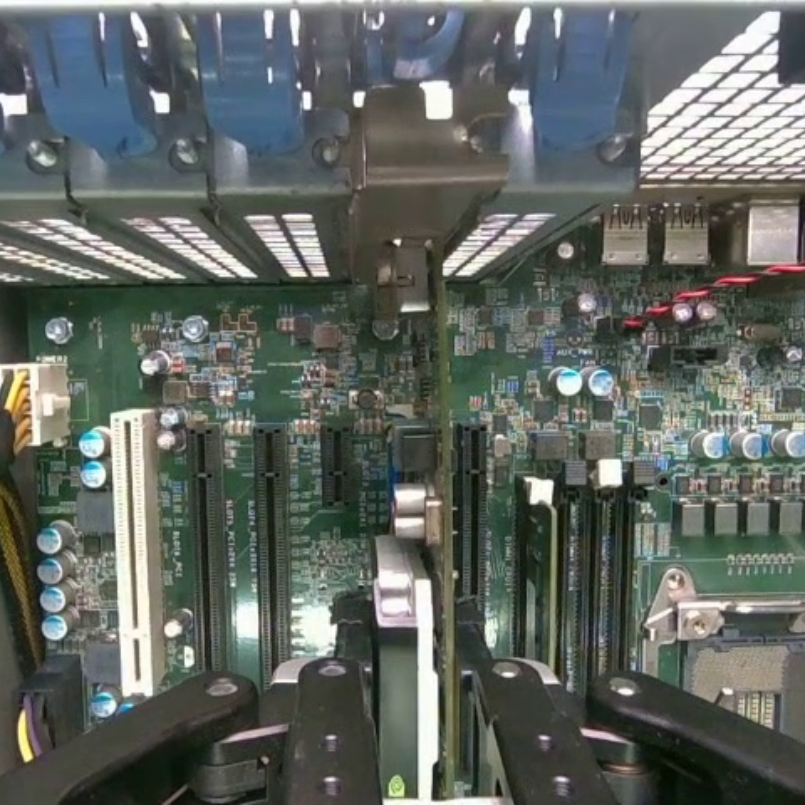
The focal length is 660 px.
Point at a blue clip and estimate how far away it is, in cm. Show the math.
Location: (247, 76)
Opposite edges: (203, 89), (296, 79)
Size in pixels = √((296 − 203)² + (89 − 79)²) = 94 px
Real size ≈ 1.2 cm
Depth = focal length × real size ÷ size in pixels = 660 × 1.2 ÷ 94 = 8.4 cm
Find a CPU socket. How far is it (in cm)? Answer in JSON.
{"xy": [767, 646], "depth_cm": 21.2}
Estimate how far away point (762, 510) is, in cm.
20.5
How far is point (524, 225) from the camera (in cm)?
12.0
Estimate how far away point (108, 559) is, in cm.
20.8
